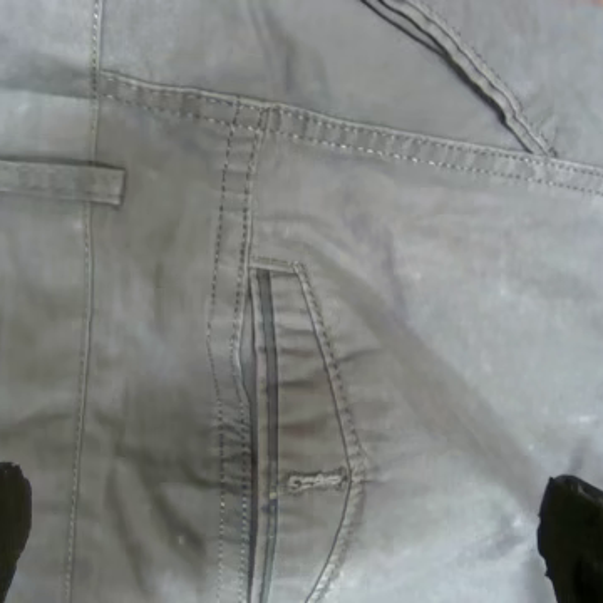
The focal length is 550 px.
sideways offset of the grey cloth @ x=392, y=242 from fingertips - 4.0 centimeters to the right
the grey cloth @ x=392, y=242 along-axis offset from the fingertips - 12.8 centimeters
